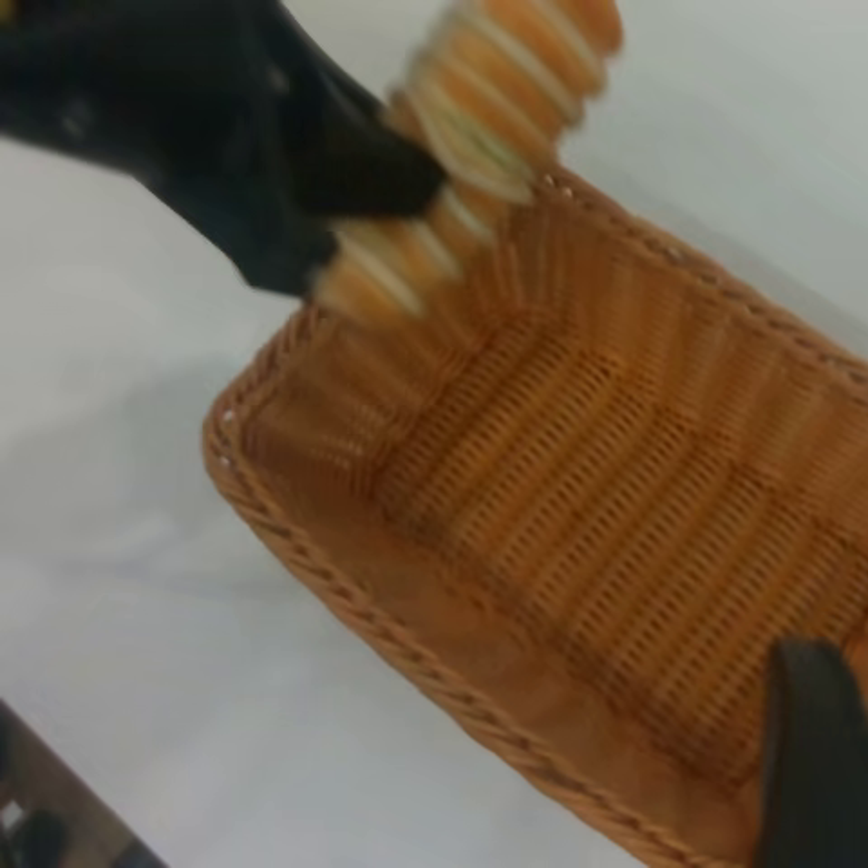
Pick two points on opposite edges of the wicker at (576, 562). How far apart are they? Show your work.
True span ≈ 20.4 cm
Endpoints: (454, 717), (777, 310)
Span in pixels = √((777 - 454)² + (717 - 310)²) = 520 px
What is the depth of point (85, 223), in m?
0.60
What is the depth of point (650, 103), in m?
0.59
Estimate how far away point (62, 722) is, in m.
0.50
